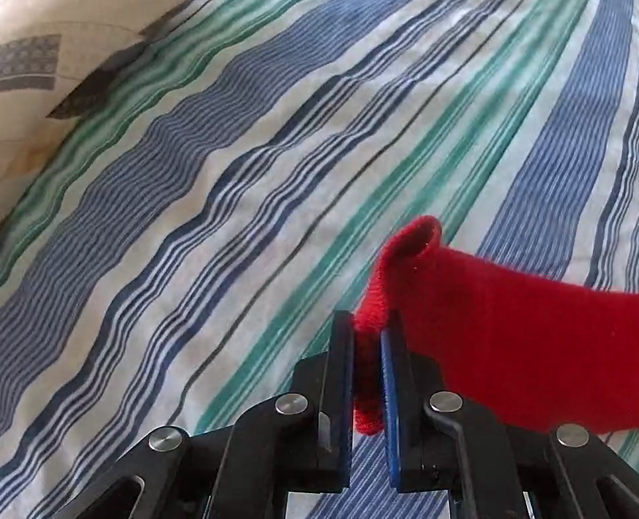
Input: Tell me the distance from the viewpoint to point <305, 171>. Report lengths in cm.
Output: The depth is 21.4 centimeters.
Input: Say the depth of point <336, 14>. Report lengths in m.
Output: Somewhere near 0.271 meters.
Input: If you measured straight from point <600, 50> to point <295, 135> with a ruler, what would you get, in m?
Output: My estimate is 0.309 meters.
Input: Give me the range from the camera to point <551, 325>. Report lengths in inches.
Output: Maybe 5.9 inches.
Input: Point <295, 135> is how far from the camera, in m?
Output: Point <295, 135> sits about 0.223 meters away.
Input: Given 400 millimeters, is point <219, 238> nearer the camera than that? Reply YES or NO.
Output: YES
